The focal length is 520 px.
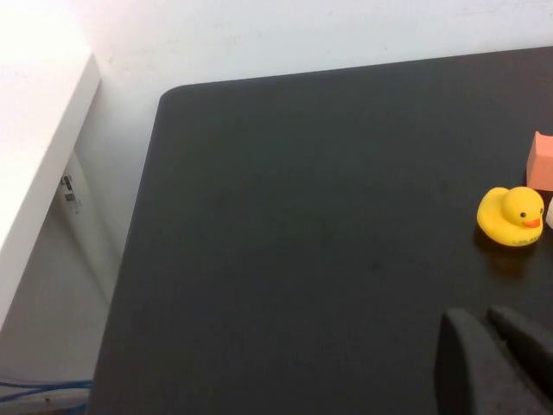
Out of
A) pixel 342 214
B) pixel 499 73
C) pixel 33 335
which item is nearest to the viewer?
pixel 342 214

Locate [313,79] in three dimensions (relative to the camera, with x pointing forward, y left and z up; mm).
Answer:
(618, -41, 155)

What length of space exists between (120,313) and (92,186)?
0.437m

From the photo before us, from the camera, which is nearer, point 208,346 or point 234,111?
point 208,346

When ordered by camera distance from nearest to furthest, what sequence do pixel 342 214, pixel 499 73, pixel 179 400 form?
pixel 179 400
pixel 342 214
pixel 499 73

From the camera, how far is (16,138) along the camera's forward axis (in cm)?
50.1

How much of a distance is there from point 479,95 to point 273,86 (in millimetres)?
226

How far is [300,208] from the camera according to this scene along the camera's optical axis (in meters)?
0.443

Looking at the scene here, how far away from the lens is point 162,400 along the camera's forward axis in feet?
1.038

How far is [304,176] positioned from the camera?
476 mm

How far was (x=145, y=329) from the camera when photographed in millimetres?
356

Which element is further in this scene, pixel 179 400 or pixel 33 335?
pixel 33 335

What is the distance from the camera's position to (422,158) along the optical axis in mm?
486

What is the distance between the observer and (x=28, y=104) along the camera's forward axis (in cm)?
55.3

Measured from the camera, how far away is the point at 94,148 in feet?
2.366

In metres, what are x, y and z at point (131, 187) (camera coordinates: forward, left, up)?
(0.765, 0.213, 0.036)

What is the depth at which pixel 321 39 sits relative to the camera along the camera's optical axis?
2.096ft

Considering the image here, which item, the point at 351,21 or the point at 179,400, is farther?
the point at 351,21

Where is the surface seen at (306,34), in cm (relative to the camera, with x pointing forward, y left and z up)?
(63.4, -3.3, 21.4)

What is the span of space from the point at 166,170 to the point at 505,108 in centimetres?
34.8

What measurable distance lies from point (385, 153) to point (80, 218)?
16.42 inches

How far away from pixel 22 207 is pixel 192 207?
0.434ft

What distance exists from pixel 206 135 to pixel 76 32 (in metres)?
0.223
